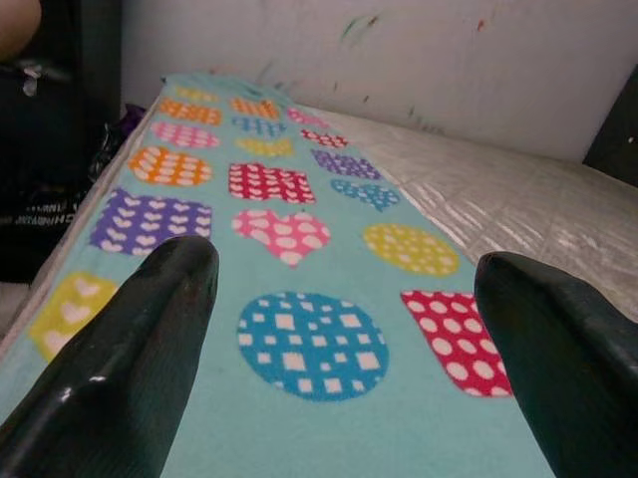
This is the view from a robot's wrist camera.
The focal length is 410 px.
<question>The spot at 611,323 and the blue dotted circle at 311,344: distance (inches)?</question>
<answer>11.3in</answer>
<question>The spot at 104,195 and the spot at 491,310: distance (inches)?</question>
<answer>18.9in</answer>
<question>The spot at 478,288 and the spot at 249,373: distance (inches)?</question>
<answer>9.0in</answer>
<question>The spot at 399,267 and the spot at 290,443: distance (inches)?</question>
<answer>11.0in</answer>
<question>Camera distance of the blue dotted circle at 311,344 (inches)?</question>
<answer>13.2in</answer>
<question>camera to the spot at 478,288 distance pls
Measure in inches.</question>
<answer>4.0in</answer>
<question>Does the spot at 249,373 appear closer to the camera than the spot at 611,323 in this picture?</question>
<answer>nope</answer>
